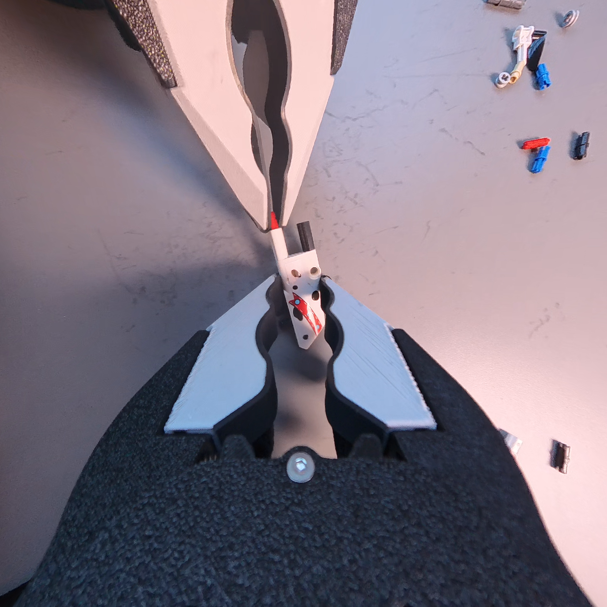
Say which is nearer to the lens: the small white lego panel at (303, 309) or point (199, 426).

point (199, 426)

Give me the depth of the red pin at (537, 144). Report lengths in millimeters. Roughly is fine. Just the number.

160

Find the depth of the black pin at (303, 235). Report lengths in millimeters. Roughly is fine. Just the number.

144

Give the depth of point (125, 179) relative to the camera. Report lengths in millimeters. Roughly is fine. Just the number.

155

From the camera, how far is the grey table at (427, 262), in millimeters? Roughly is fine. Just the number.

159

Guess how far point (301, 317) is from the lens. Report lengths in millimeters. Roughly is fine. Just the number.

146

